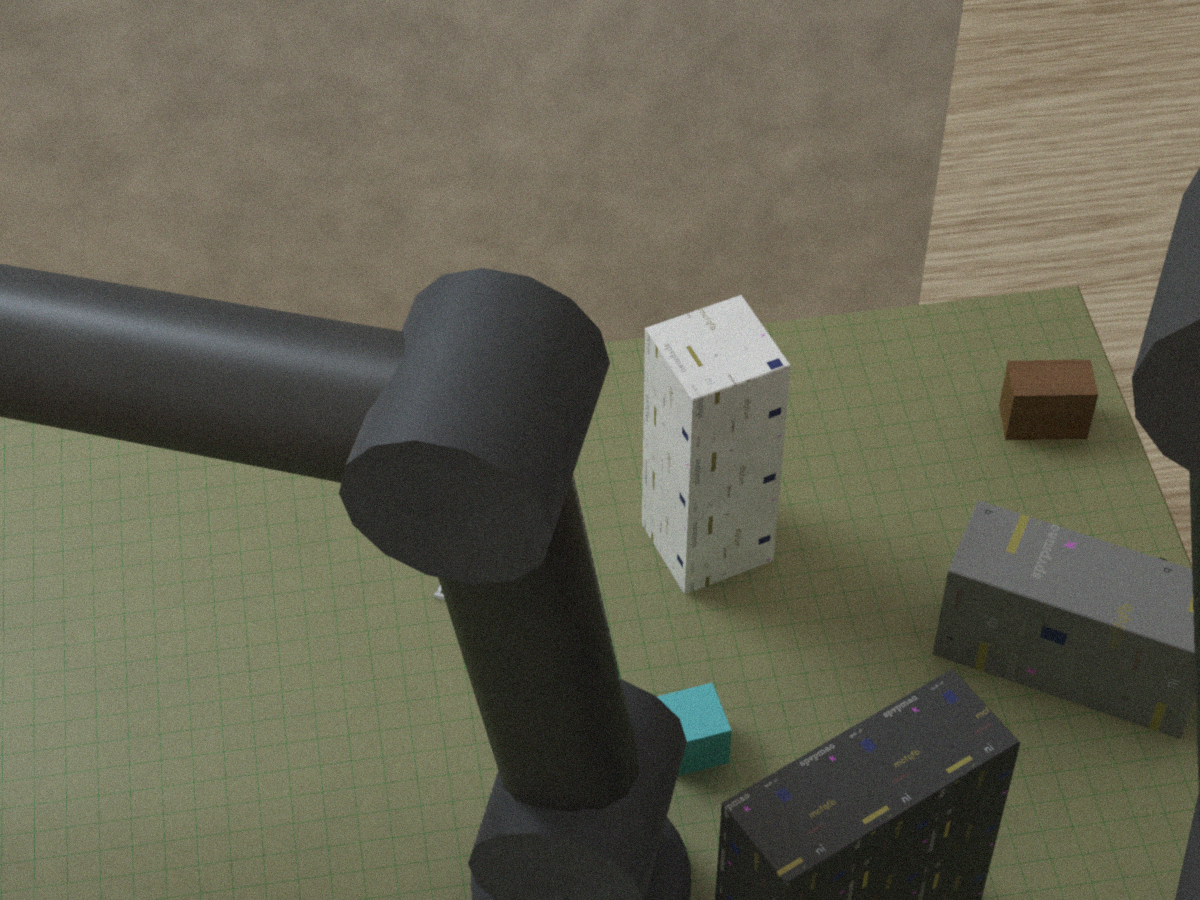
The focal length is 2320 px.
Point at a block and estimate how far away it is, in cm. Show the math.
Position in the image: (1048, 399)
Edges: (1000, 400), (1096, 398)
Apparent span = √((1096 - 1000)² + (400 - 398)²) = 96 px
Physical span ≈ 6.6 cm
Distance = focal length × physical span / apparent span = 2320 × 6.6 / 96 = 159.5 cm
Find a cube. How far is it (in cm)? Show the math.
Position in the image: (701, 727)
Edges: (688, 689), (708, 767)
Apparent span = √((708 - 688)² + (767 - 689)²) = 81 px
Physical span ≈ 5.0 cm
Distance = focal length × physical span / apparent span = 2320 × 5.0 / 81 = 143.2 cm
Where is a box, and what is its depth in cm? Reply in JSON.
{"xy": [713, 442], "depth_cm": 143.2}
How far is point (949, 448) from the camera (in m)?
1.624
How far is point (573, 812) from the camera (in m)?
1.247
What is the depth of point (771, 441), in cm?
145.9
